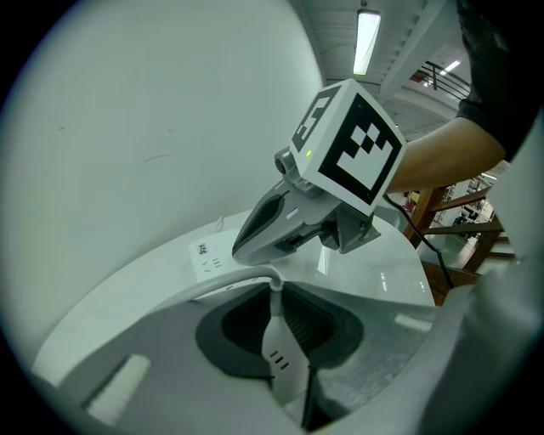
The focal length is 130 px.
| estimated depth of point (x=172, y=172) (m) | 0.214 |
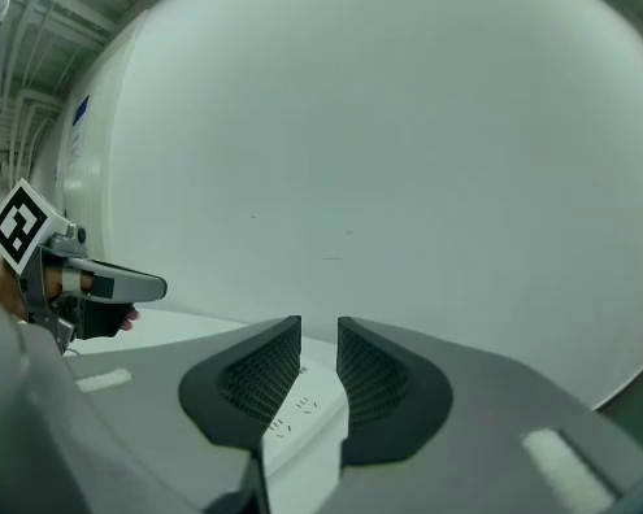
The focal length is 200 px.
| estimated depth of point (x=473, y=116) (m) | 0.255 |
